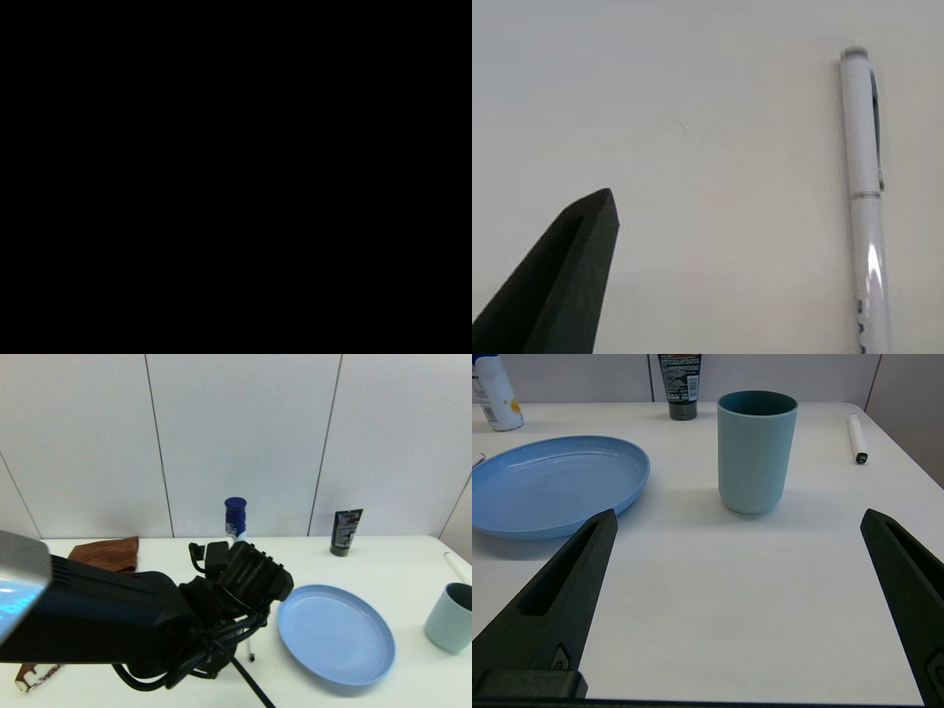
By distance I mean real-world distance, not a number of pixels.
How far would I have to move to get from point column 883, row 28 to point column 591, row 164 in a straight line?
Answer:
104 mm
distance camera point column 717, row 29
Answer:
204 mm
What is the distance between the camera and point column 727, row 186?
Answer:
189 mm
Can you tell how far point column 840, row 156 is from the camera?
Answer:
194 mm
